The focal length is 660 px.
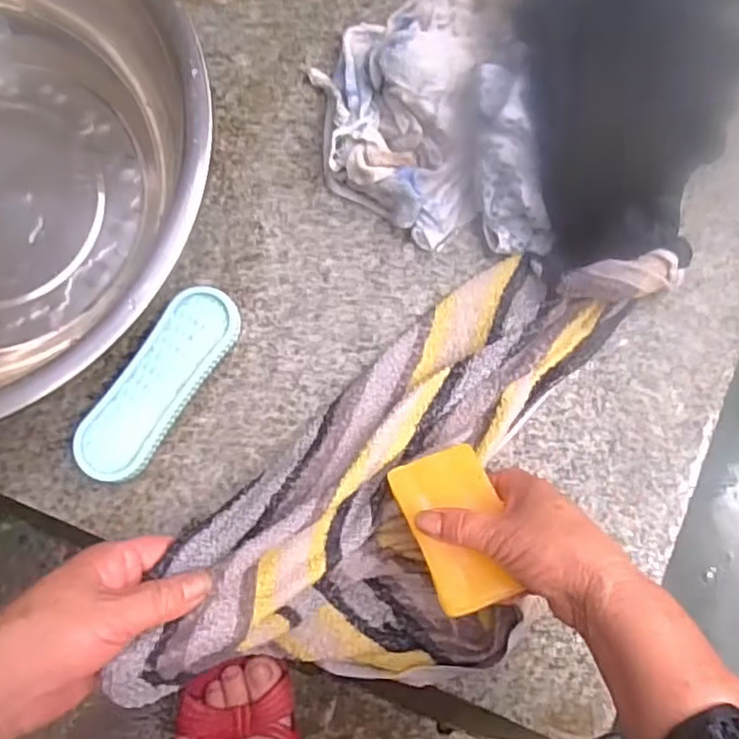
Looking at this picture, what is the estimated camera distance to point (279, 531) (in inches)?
15.73

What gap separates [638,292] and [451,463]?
0.588 ft

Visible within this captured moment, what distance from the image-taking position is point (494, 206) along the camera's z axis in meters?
0.490

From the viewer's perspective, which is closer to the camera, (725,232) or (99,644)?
(99,644)

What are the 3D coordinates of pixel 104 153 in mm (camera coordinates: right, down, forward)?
(-213, -174, 529)

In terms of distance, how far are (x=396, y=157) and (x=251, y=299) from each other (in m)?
0.153

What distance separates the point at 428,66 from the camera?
47.1 centimetres

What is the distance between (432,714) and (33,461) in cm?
36.8

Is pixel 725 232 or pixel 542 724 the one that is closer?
pixel 542 724

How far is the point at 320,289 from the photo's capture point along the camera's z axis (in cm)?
51.0

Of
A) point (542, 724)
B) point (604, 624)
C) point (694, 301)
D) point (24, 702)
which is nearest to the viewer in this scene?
point (24, 702)

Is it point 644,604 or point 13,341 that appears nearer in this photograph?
point 644,604

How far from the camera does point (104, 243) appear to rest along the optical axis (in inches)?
20.29

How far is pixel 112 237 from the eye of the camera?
517mm

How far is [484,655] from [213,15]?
0.540 metres

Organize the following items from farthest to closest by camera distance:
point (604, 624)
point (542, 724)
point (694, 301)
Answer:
1. point (694, 301)
2. point (542, 724)
3. point (604, 624)

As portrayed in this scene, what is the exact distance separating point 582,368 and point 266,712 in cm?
35.2

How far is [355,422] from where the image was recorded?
0.479 meters

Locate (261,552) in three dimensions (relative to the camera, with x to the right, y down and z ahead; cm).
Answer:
(-6.3, 10.8, 38.8)

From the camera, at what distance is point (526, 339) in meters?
0.484

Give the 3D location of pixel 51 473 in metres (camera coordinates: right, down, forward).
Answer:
(-0.235, 0.077, 0.486)

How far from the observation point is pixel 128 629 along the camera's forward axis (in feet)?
1.074

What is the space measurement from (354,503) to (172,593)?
150 mm
